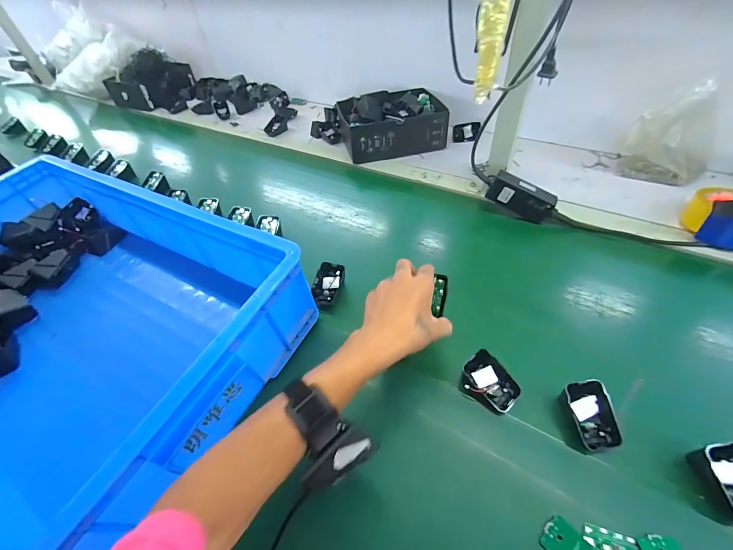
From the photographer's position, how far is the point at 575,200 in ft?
2.189

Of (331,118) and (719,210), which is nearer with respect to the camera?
(719,210)

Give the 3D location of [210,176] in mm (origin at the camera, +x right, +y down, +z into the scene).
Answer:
(-854, -536, 1809)

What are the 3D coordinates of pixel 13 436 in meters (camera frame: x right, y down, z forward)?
(-0.487, 0.222, 0.456)

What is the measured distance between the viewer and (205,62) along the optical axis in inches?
49.65

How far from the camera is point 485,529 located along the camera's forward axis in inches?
13.57

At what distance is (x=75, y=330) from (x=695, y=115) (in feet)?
3.720

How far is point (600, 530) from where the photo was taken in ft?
1.039

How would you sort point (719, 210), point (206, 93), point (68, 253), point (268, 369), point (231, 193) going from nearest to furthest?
1. point (268, 369)
2. point (719, 210)
3. point (68, 253)
4. point (206, 93)
5. point (231, 193)

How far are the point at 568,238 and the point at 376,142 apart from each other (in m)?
0.455

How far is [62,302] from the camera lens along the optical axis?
57.7 cm

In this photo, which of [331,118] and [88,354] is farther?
[331,118]

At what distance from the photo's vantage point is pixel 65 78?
1.227m

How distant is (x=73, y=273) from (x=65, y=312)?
0.084 meters

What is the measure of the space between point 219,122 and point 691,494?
4.244 ft

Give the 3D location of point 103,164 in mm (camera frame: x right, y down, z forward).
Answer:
(-720, -302, 904)

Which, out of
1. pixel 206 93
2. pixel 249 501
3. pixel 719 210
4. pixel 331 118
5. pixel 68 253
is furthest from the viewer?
pixel 206 93

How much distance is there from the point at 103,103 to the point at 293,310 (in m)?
1.513

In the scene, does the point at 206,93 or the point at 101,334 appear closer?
the point at 101,334

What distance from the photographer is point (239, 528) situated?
0.851 feet

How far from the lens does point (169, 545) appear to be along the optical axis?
0.214 metres

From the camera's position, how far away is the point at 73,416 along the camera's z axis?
47.9 centimetres

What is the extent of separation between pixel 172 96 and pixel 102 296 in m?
0.943
